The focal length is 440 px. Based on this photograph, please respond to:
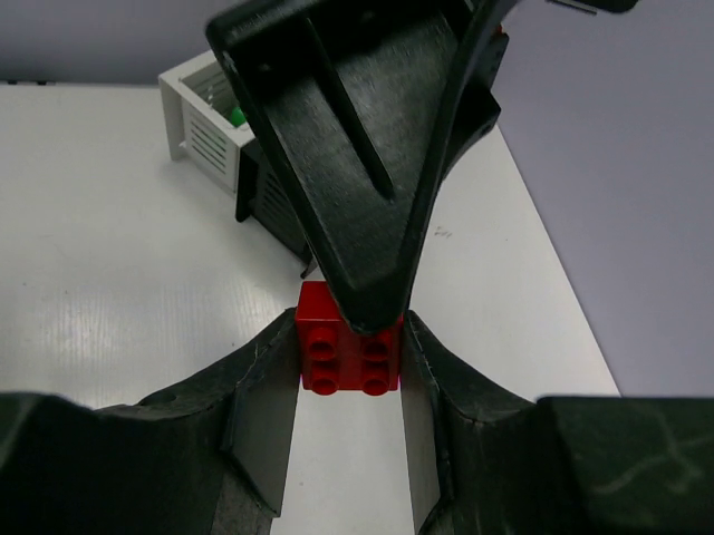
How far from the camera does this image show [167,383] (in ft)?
1.365

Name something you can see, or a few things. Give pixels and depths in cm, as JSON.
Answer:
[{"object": "containers", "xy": [202, 112], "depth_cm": 40.2}, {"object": "red lego", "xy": [347, 358], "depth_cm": 13.5}]

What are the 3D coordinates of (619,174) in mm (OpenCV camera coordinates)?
(309, -111, 529)

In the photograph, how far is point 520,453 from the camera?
0.039m

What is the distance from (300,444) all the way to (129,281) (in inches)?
9.42

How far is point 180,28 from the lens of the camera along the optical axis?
54.3 centimetres

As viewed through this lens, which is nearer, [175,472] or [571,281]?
[175,472]

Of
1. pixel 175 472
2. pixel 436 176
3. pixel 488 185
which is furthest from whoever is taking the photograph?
pixel 488 185

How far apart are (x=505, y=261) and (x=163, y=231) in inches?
16.99

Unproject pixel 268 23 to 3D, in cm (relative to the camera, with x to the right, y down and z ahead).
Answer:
(-2.4, -5.8, 10.5)

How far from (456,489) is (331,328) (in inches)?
2.86

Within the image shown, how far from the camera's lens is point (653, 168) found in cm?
49.0

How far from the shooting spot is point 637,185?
509 millimetres

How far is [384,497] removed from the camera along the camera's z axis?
42.6 centimetres

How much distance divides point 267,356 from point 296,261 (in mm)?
414

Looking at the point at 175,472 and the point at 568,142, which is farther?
the point at 568,142

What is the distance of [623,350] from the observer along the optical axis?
0.550 metres

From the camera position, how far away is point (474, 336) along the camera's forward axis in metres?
0.533
